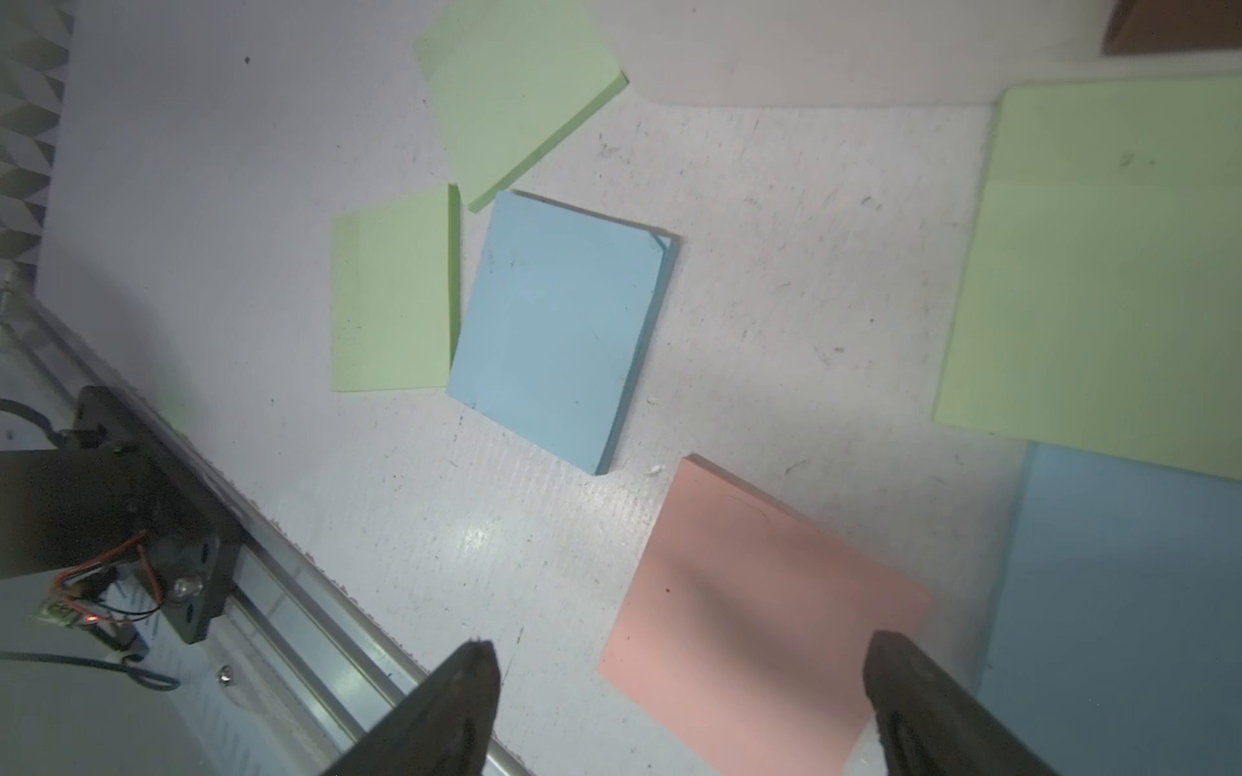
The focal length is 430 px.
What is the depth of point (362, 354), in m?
0.200
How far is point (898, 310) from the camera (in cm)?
11.6
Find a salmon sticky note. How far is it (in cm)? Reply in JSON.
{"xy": [757, 604], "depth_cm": 12.7}
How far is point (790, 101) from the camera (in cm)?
12.8
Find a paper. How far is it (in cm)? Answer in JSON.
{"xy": [1097, 324], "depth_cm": 9.8}
